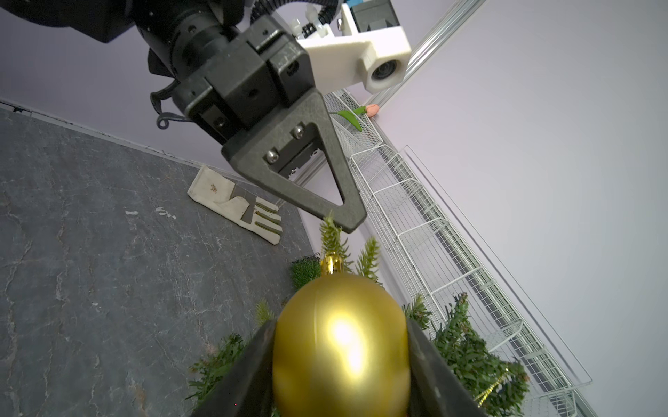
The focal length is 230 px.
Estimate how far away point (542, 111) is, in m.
0.493
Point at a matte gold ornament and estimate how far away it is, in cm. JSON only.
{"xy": [339, 346], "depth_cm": 7.2}
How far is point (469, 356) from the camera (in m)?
0.153
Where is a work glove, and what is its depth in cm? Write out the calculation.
Position in the image: (238, 209)
Edge pixels: (193, 179), (281, 228)
Apparent span = √((281 - 193)² + (228 - 179)²) = 101 px
Physical span ≈ 26.1 cm
Depth = focal length · physical span / apparent span = 230 · 26.1 / 101 = 59.4 cm
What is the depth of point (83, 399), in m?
0.273
